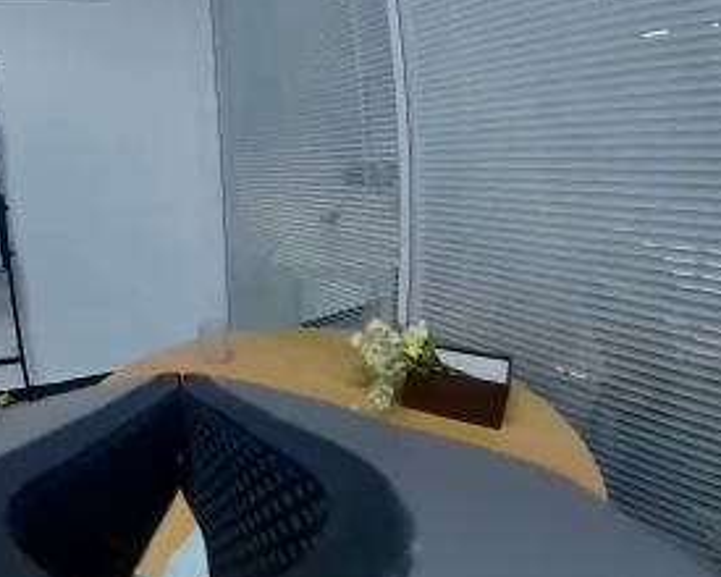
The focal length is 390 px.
> Depth check: which is nearer the camera, point [163, 344] or point [239, 342]?
point [239, 342]
> Which is closest to the camera between point [491, 221] and point [79, 271]?
point [491, 221]
> Is point [45, 17] less than 3 metres from the camera?
yep
